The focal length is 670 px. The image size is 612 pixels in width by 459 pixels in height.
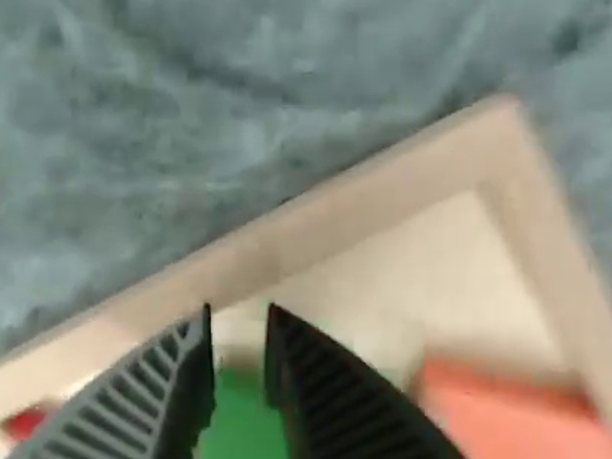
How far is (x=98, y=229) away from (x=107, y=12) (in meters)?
0.038

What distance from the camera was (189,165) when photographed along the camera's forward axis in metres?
0.118

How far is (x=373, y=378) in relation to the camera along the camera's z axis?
10.5cm

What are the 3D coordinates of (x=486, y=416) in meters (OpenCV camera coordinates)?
(0.034, 0.035, 0.127)

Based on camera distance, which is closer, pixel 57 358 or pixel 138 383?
pixel 138 383

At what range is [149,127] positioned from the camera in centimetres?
11.6

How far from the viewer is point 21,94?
114 mm

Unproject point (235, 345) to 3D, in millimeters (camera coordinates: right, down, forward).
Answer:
(-14, 23, 129)

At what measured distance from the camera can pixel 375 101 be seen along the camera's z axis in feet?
0.378

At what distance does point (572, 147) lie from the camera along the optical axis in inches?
4.66

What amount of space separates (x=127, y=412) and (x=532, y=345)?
2.91 inches

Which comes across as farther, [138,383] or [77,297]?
[77,297]

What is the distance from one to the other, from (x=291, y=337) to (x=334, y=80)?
0.146 ft

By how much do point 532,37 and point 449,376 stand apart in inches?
2.43

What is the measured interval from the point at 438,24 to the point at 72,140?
0.214ft

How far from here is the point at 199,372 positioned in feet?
0.368

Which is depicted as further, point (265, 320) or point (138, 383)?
point (265, 320)

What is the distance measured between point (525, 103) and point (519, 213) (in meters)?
0.019

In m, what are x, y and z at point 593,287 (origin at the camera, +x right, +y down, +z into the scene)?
(0.049, 0.010, 0.118)

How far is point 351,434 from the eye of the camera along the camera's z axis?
94 mm

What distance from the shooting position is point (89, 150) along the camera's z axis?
118 millimetres
